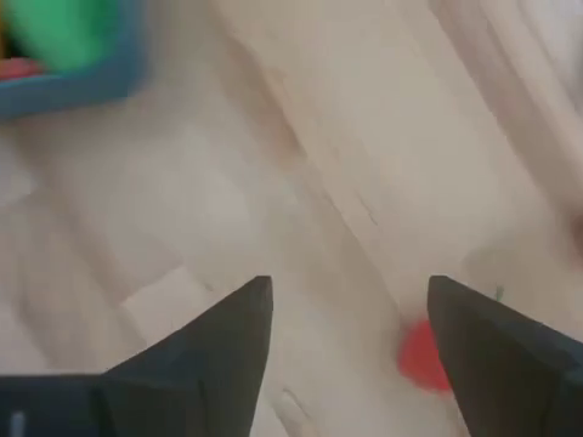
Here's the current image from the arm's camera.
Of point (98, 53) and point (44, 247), point (44, 247) is lower.
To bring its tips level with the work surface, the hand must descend 5 inches.
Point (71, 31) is 2 inches above the work surface.
